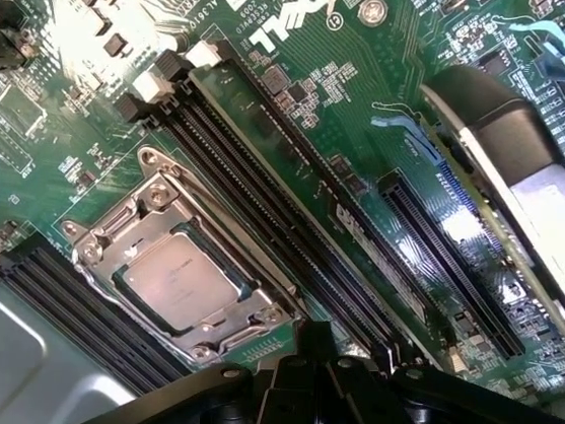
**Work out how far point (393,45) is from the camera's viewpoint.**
122 mm

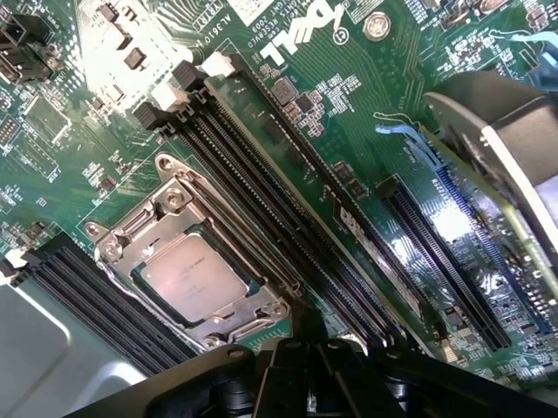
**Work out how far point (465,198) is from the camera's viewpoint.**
114 mm

